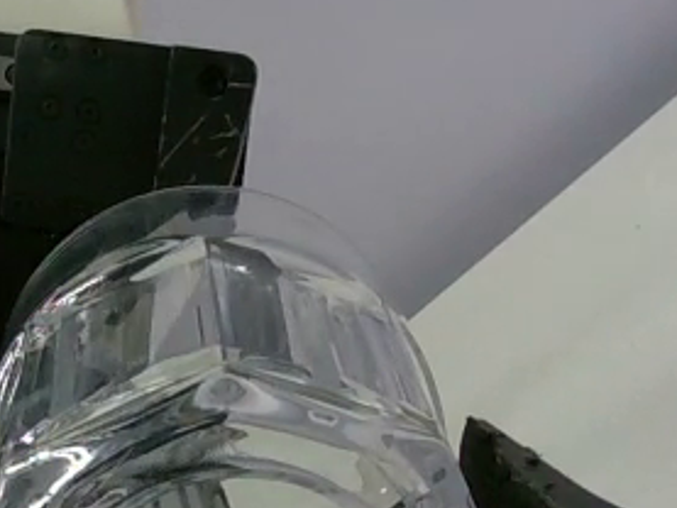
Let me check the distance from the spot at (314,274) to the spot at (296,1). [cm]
66.4 cm

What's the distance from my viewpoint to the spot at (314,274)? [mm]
149 mm

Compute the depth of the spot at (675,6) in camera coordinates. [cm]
88.4 cm

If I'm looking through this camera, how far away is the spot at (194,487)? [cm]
11.7 cm

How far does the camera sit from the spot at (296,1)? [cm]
78.0 cm

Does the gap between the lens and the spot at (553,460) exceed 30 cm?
Yes

